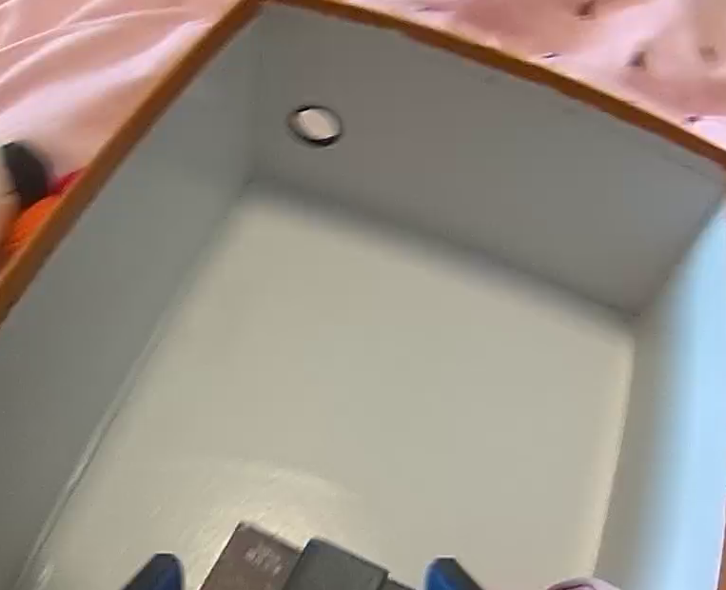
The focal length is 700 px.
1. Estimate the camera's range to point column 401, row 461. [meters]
0.29 meters.
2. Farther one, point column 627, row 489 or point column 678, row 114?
Point column 678, row 114.
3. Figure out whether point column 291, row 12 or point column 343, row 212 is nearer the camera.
Point column 291, row 12.
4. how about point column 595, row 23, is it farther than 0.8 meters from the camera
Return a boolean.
False
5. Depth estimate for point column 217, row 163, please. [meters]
0.31 meters.
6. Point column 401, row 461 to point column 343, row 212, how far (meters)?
0.13 meters.
